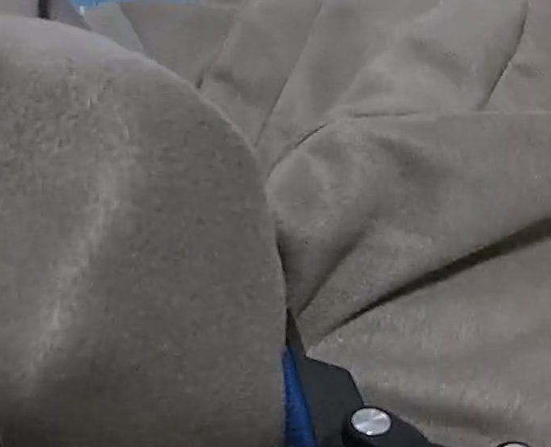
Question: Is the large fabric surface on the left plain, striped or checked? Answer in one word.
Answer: Plain

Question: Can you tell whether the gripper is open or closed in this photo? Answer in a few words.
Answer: No, it can't be told

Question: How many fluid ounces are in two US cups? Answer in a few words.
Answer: 16 fluid ounces

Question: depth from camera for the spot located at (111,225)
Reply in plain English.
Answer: Measured from the camera, the spot located at (111,225) is 8.0 cm away.

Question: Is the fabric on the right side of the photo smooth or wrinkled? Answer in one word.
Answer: Wrinkled

